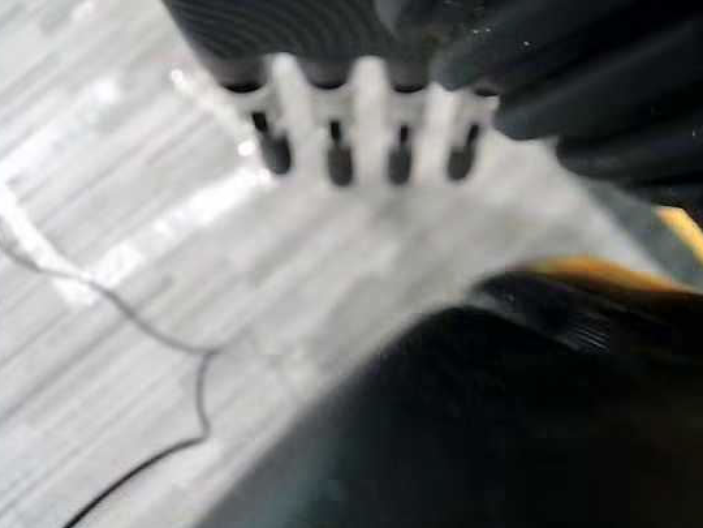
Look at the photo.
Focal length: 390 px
Between pixel column 391, row 20 and pixel column 188, row 407, the one that lies farther from the camera is pixel column 188, row 407.
A string stretched from pixel column 150, row 65 to pixel column 203, row 138 would measure 17.3 centimetres.
Taking depth into account, pixel column 141, row 224 and pixel column 41, row 4 are 48.0 centimetres apart.
Pixel column 64, row 168 lies at roughly 66.3 centimetres from the camera.
Measured from the camera, pixel column 150, row 65 is 68.4 centimetres away.
Relative to the camera, pixel column 41, row 4 sits at a depth of 71.8 centimetres.
In this image, the depth of pixel column 141, row 224 is roughly 63.8 centimetres.
